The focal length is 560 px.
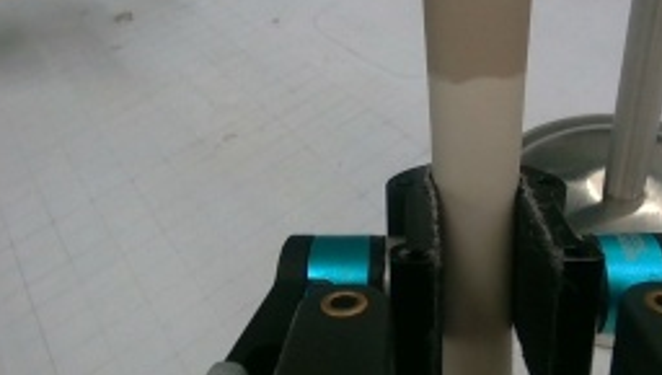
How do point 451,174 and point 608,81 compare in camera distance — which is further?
point 608,81

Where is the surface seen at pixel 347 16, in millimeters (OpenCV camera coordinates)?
(15, -137, 456)

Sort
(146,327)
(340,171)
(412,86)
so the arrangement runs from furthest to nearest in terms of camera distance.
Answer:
(412,86)
(340,171)
(146,327)

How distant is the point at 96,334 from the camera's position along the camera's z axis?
28.9cm

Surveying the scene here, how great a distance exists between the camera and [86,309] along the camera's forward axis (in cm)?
30.2

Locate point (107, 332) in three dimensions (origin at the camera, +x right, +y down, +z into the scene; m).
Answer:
(-0.106, 0.070, 0.288)

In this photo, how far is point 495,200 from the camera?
0.09 m

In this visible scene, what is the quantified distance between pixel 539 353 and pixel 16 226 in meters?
0.36

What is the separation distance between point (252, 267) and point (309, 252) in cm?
21.3

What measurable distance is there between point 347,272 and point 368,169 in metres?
0.24

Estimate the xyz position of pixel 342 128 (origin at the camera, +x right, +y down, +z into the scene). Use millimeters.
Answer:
(9, -37, 355)

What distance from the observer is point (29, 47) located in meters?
0.54

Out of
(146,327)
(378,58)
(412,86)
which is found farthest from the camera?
(378,58)

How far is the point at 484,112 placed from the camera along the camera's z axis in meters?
0.08

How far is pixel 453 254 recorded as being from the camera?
0.309 ft

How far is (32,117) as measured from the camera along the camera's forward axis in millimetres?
451

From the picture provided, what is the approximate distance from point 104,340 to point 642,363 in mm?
273

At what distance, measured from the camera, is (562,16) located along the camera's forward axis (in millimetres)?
389

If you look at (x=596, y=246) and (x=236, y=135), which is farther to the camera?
(x=236, y=135)

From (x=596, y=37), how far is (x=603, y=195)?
0.524 ft

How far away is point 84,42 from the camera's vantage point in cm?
52.3

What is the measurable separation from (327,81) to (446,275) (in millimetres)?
314

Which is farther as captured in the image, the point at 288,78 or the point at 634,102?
the point at 288,78
